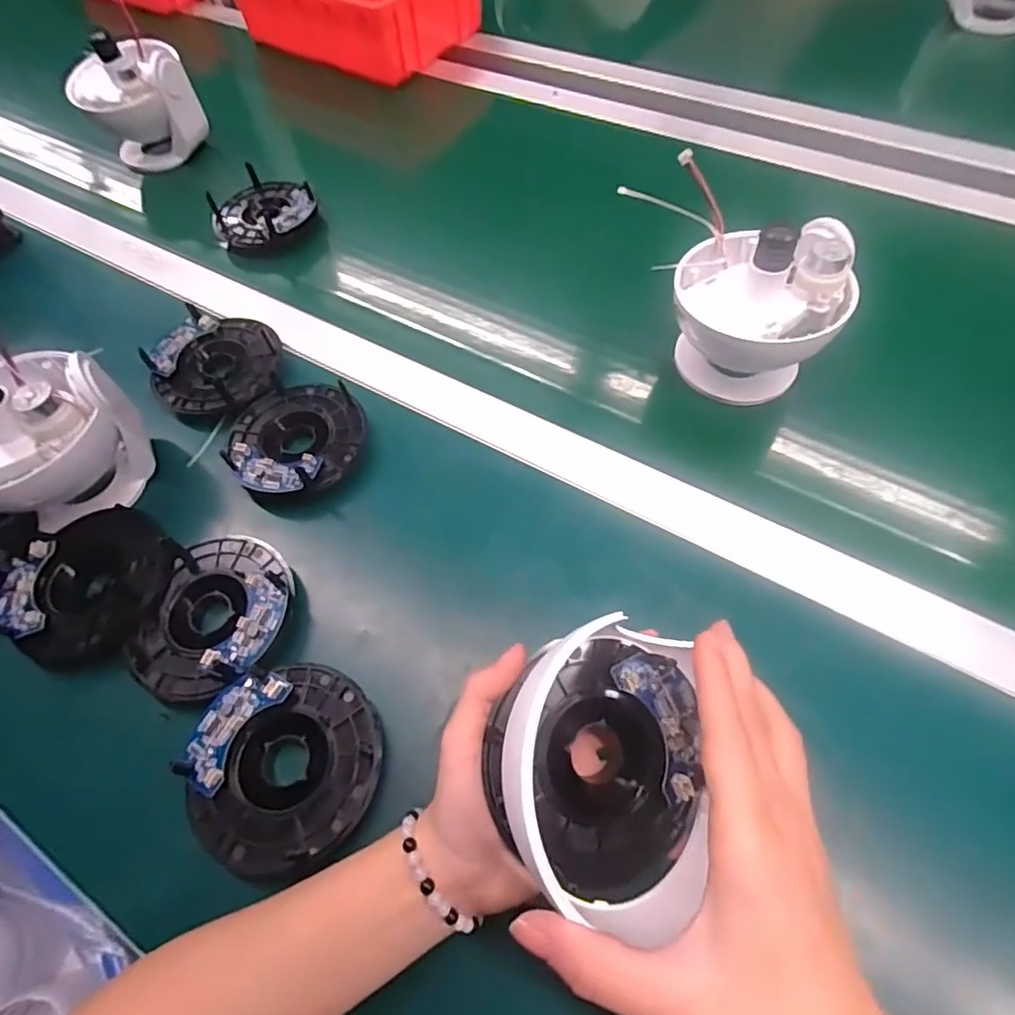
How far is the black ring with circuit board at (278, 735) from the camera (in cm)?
31.3
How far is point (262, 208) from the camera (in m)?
0.56
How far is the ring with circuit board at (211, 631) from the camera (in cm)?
36.2
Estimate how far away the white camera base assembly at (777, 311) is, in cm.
41.7
